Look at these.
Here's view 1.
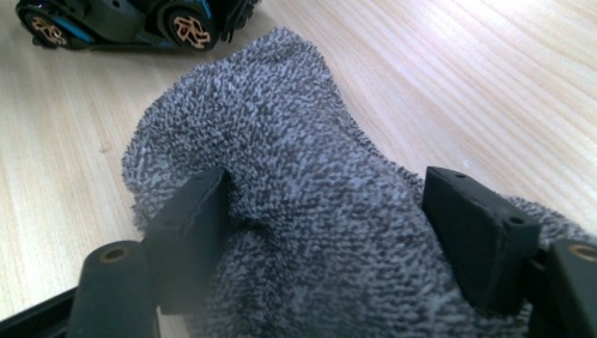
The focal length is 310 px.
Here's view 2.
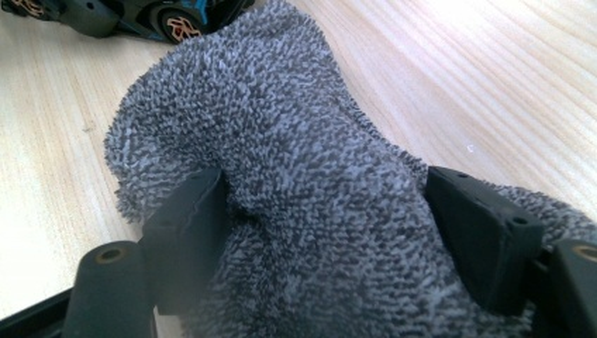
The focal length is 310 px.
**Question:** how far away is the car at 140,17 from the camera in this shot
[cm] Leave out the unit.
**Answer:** 15

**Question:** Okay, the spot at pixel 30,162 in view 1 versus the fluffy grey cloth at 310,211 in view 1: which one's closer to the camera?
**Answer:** fluffy grey cloth at 310,211 in view 1

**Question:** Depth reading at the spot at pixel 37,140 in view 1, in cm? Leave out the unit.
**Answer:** 15

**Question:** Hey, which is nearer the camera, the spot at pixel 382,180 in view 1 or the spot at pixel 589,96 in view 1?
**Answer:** spot at pixel 382,180 in view 1

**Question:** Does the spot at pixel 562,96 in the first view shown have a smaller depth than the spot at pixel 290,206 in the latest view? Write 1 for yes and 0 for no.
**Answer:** 0

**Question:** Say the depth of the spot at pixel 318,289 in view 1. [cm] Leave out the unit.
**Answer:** 8

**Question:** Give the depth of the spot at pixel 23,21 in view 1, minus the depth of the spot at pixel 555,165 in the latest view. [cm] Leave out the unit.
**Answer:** 4

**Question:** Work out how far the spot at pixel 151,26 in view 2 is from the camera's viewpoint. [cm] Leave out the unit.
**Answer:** 15

